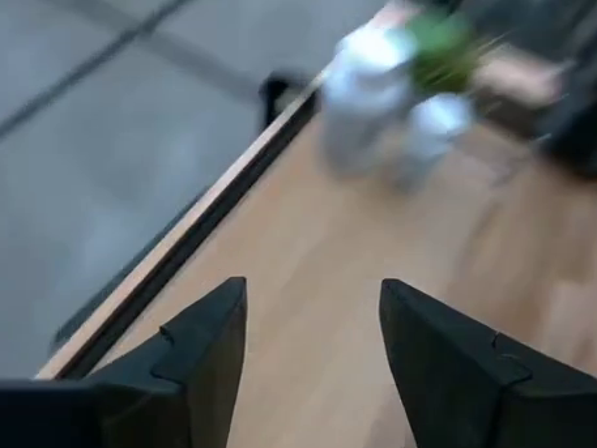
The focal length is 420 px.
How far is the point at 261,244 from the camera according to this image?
429 millimetres

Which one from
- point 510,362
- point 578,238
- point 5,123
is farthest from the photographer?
point 5,123

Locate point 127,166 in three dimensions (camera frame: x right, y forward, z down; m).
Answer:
(-0.637, 1.545, -0.213)

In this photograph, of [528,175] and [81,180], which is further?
[81,180]

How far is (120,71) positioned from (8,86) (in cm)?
45.1

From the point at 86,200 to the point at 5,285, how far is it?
1.216 ft

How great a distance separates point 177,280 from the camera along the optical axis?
1.331ft

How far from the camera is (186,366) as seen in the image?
0.200 feet

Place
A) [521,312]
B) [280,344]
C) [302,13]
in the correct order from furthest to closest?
[302,13] > [521,312] > [280,344]

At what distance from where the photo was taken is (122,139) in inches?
63.43

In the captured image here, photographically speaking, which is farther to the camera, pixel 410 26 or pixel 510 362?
pixel 410 26

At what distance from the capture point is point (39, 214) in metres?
1.414

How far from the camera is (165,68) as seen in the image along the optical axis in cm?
182.5

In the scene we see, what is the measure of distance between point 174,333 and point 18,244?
61.84 inches

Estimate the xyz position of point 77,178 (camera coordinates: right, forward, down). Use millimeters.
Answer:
(-805, 1503, -166)

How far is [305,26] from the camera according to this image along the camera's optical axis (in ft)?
6.678

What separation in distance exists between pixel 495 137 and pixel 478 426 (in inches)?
27.09

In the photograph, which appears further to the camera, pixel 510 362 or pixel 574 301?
pixel 574 301

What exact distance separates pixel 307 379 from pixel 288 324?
51 millimetres

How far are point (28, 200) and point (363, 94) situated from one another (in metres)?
1.487

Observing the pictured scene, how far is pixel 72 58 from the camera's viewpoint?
1.801m

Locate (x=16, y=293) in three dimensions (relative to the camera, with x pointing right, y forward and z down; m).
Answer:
(-0.875, 1.265, 0.215)

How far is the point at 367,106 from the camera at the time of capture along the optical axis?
1.139 feet
